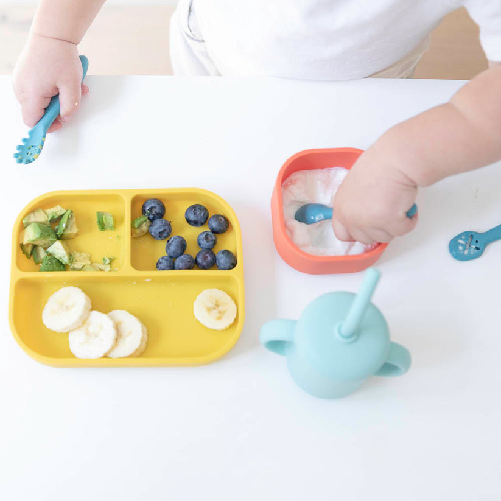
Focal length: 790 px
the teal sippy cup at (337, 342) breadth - 10.8 centimeters
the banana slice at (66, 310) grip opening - 3.6 centimeters
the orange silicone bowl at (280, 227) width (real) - 11.1 centimeters
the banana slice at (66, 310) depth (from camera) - 68.4 centimeters
